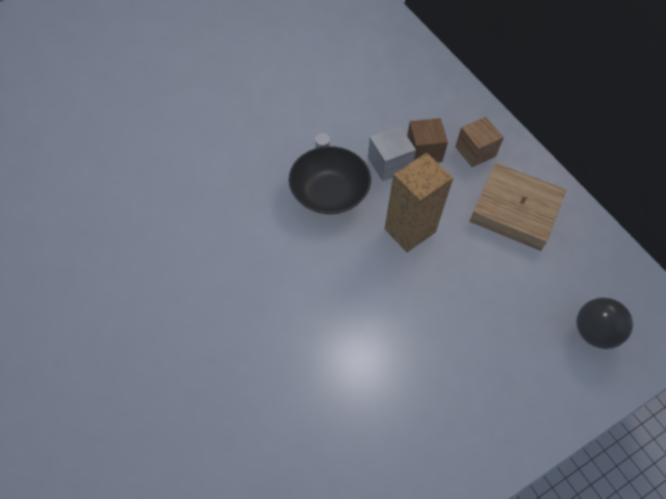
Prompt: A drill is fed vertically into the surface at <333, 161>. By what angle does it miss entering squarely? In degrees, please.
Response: 47

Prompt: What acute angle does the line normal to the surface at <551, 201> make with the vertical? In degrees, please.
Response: 0

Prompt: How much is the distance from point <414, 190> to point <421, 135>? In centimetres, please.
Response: 17

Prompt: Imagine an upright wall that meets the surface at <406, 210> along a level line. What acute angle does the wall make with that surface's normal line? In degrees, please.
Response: 90

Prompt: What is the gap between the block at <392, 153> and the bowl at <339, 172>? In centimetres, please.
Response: 2

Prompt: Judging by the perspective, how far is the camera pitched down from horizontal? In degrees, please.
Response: 61

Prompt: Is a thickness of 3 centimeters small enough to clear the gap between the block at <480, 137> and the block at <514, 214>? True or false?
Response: false

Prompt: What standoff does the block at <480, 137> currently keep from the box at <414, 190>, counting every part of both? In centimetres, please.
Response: 11

